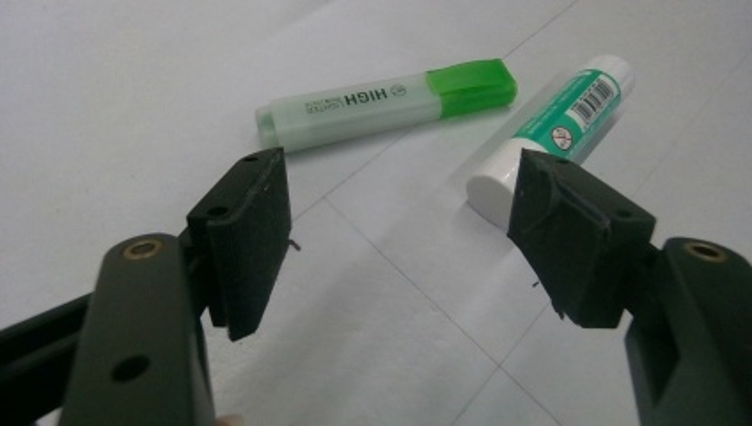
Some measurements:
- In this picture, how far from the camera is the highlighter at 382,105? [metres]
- 0.170 m
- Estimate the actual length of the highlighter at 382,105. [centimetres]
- 11.9 cm
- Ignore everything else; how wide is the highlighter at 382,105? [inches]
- 0.9 in
